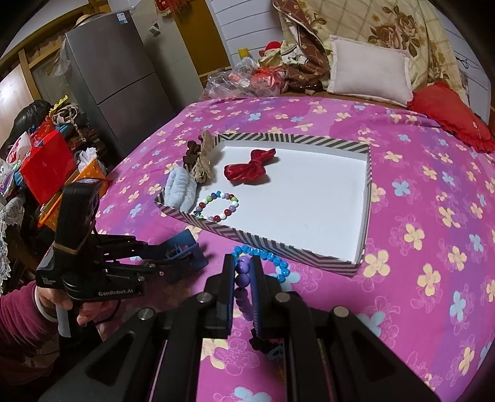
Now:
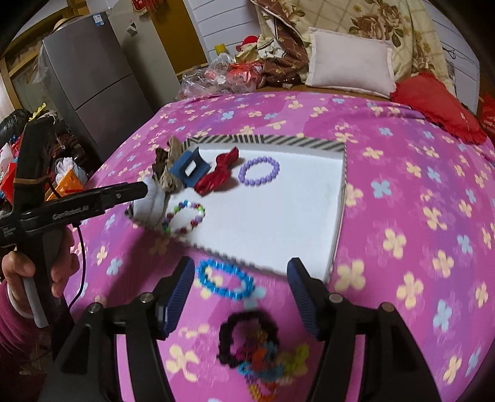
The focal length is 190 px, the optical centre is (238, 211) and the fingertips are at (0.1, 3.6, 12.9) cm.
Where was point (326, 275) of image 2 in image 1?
[356, 262]
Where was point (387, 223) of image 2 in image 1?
[407, 218]
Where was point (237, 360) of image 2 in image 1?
[270, 345]
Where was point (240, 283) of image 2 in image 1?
[275, 268]
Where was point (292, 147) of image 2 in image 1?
[320, 147]
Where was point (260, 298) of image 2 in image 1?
[295, 282]
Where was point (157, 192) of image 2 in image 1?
[190, 182]
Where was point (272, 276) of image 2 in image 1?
[306, 261]
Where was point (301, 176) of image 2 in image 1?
[329, 173]
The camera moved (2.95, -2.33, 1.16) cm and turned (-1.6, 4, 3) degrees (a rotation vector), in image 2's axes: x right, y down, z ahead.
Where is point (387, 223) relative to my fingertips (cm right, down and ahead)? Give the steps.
Match in image 1: (407, 218)
Lens distortion: too large to triangulate
Depth ≈ 19.3 cm
Right of the camera ≈ 19.6 cm
Down from the camera ≈ 1.5 cm
From the fingertips = (right, down, depth) - fingertips = (19.6, 1.5, 19.3) - (0.1, 3.6, 12.9) = (19.5, -2.1, 6.4) cm
Is that point where the fingertips would close? no
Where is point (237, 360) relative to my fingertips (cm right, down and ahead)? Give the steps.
Match in image 1: (270, 345)
Lens distortion: too large to triangulate
Depth ≈ 14.4 cm
Right of the camera ≈ -0.1 cm
Down from the camera ≈ 14.6 cm
From the fingertips = (right, down, depth) - fingertips = (-0.1, 14.6, 14.4) - (0.1, 3.6, 12.9) = (-0.2, 11.0, 1.5) cm
Is that point where the fingertips would close? no
